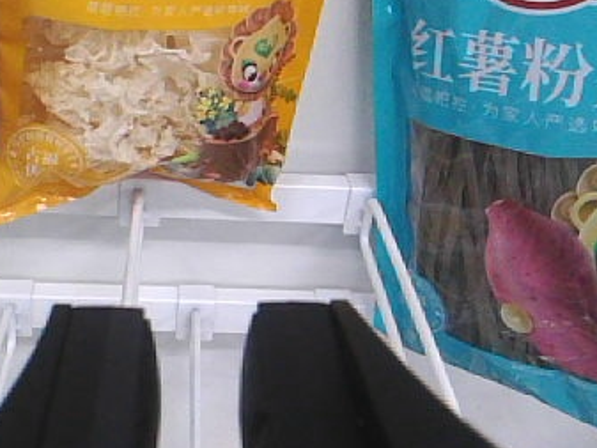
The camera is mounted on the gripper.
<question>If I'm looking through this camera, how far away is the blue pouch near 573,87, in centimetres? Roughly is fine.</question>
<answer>43cm</answer>
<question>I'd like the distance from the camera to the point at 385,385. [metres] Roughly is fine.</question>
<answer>0.10m</answer>
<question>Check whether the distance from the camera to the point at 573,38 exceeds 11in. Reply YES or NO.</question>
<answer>YES</answer>
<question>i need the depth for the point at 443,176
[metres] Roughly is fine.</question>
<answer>0.49m</answer>
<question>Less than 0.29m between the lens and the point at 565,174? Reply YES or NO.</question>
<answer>NO</answer>
